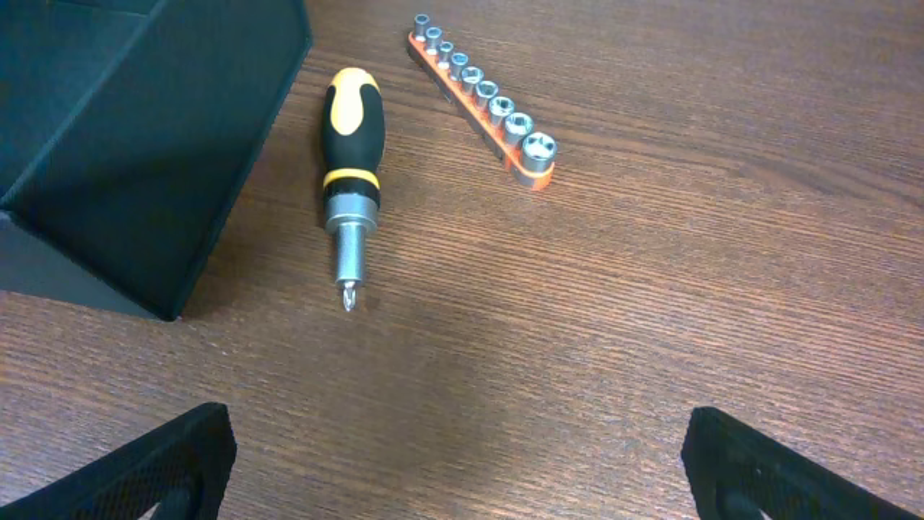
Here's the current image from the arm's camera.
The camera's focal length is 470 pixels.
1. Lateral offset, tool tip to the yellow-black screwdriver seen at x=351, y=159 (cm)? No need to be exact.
5 cm to the left
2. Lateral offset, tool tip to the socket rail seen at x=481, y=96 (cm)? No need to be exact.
1 cm to the right
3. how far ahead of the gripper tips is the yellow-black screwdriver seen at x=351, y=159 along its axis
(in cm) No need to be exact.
roughly 13 cm
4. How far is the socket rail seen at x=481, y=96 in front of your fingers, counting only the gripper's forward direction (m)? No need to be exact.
roughly 0.18 m
